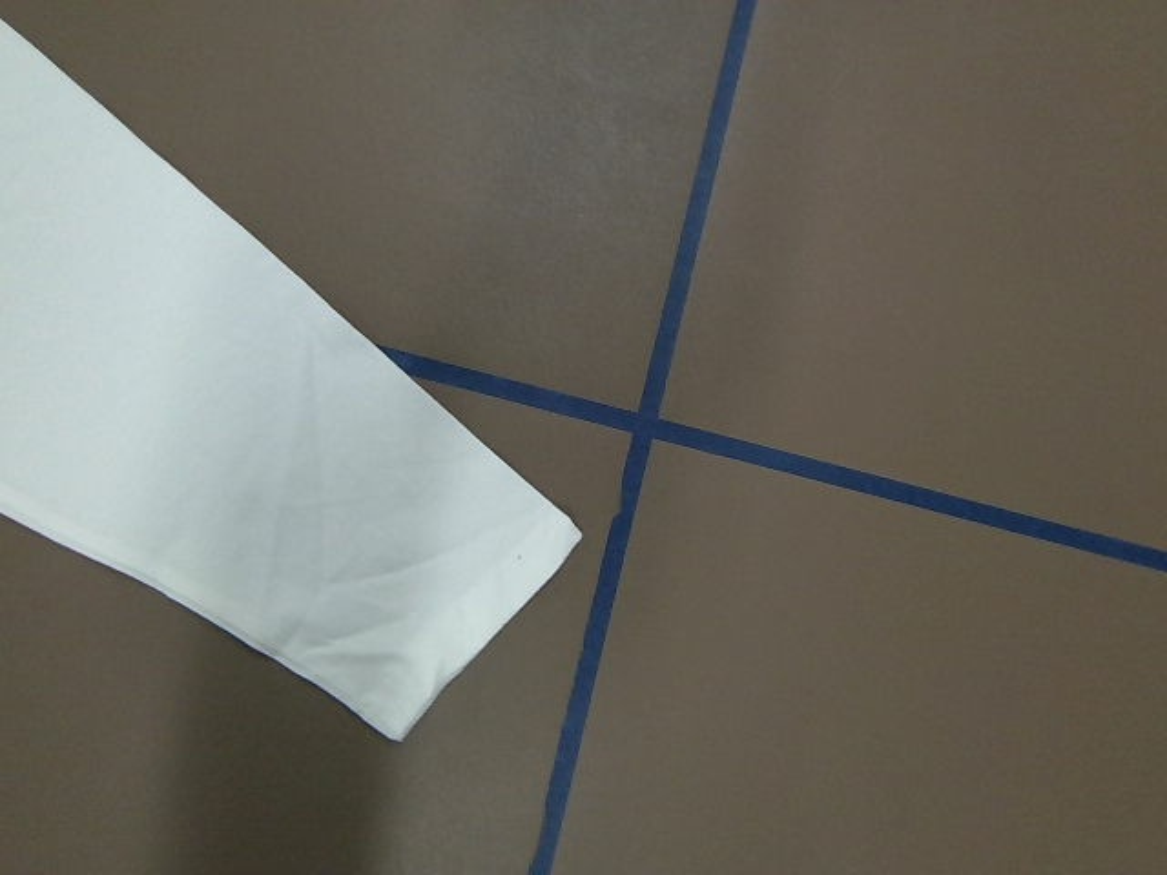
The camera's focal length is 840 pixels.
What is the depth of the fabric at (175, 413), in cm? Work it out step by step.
Actual size ≈ 15.3 cm
Edges: (64, 542), (295, 276)
Apparent size = √((295 − 64)² + (542 − 276)²) = 352 px
Distance from the camera = focal length × actual size ÷ apparent size = 840 × 15.3 ÷ 352 = 36.5 cm
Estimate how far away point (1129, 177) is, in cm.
44.5
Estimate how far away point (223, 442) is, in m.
0.378
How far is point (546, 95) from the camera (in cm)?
41.4
